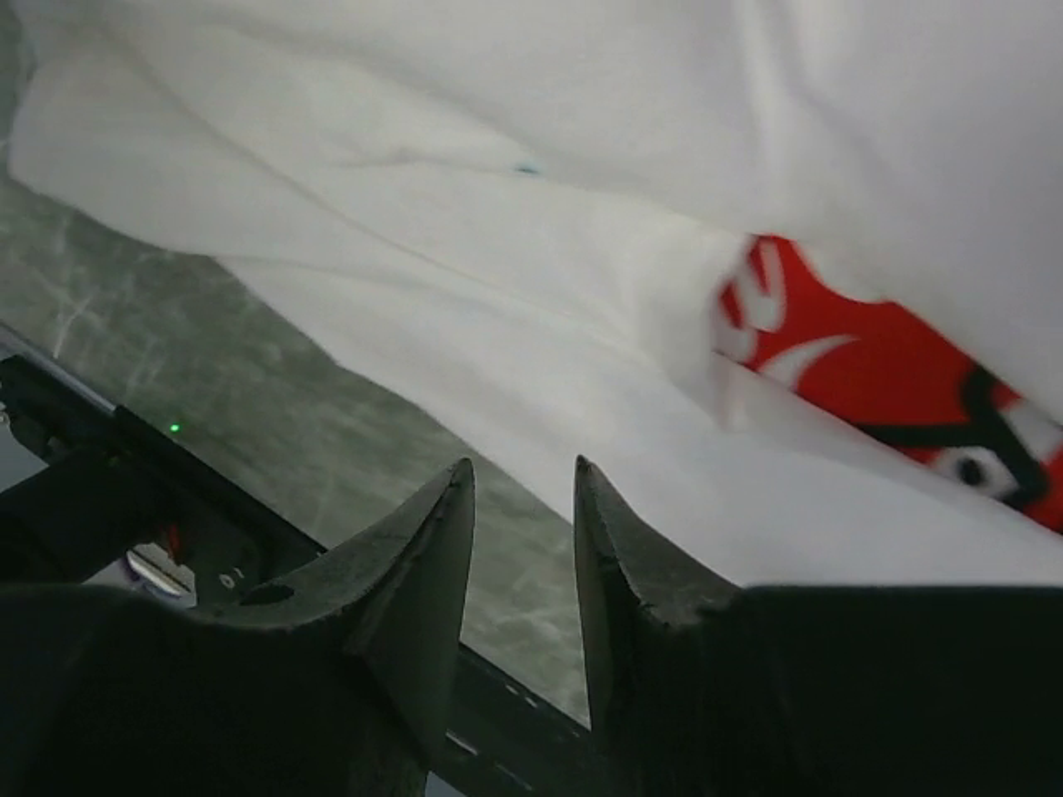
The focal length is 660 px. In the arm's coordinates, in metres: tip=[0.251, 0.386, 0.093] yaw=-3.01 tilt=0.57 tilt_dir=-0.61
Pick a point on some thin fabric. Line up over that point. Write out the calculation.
Thin fabric: at (715, 248)
Where the gripper would land: (634, 347)
Error right in the picture ~ 0.022 m
Error up in the picture ~ 0.035 m
Picture right, in the arm's axes = (cos(yaw), sin(yaw)) = (cos(-3.01), sin(-3.01)) = (-0.991, -0.131)
Picture up, in the arm's axes = (-sin(yaw), cos(yaw)) = (0.131, -0.991)
Move = error right * picture right + error up * picture up = 0.022 * (-0.991, -0.131) + 0.035 * (0.131, -0.991) = (-0.017, -0.038) m
New position = tip + move = (0.251, 0.386) + (-0.017, -0.038) = (0.234, 0.348) m
Length of the move = sqrt((-0.017)**2 + (-0.038)**2) = 0.042 m
Lined up before moving (within 0.02 m)? 0.042 >= 0.02, so no
